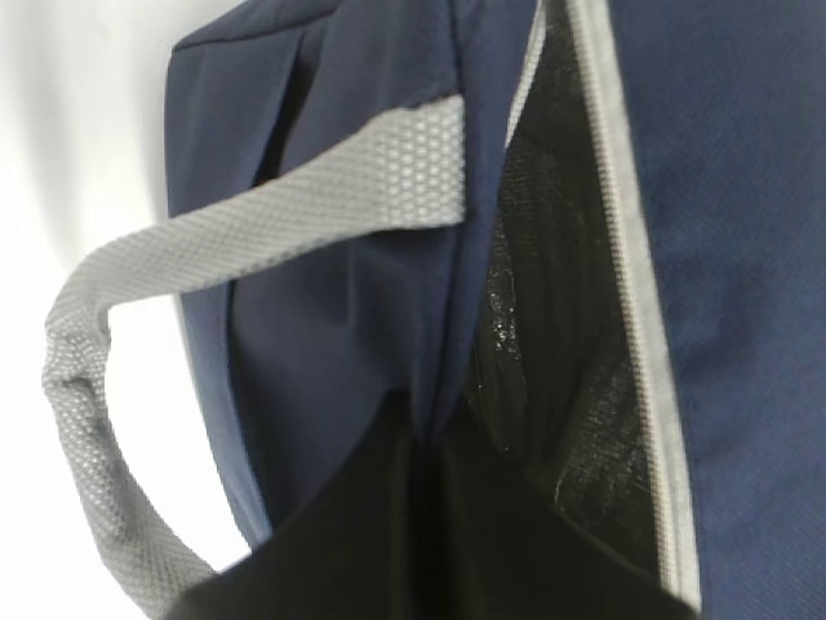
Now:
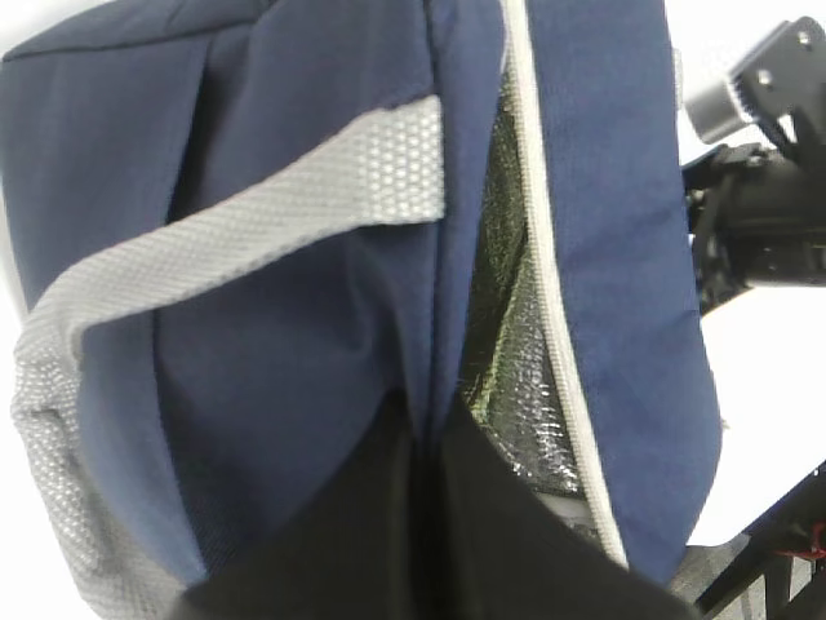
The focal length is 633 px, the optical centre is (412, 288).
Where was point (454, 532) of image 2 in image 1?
on the gripper
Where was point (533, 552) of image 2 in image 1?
on the gripper
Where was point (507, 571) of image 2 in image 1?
on the gripper
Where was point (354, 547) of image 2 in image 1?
on the gripper
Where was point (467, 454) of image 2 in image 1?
on the gripper
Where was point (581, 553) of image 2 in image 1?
on the gripper
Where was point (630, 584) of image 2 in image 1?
on the gripper
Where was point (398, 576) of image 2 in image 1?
on the gripper
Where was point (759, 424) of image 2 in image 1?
out of view
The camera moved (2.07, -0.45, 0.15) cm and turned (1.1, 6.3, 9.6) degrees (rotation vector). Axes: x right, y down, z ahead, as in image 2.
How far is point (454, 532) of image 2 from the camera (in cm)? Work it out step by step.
In image 1: it moves with the camera, so can't triangulate
Estimated depth ~ 7.5 cm
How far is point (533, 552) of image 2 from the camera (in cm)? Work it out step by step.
In image 1: it moves with the camera, so can't triangulate
Estimated depth ~ 6.8 cm
